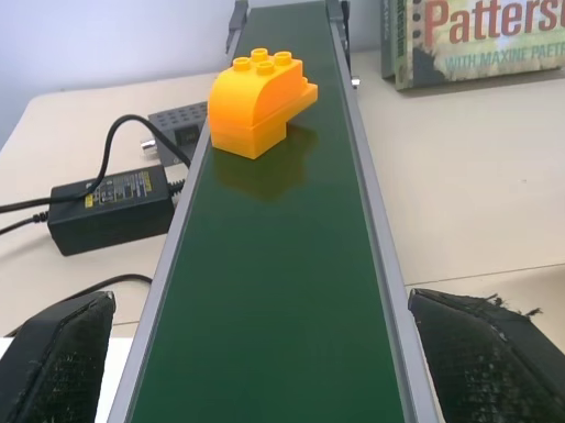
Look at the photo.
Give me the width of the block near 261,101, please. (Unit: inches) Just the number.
2.6
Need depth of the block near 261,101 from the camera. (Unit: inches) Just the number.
8.8
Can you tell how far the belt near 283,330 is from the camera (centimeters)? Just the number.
14.8
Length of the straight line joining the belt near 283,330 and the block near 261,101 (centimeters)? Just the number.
13.0
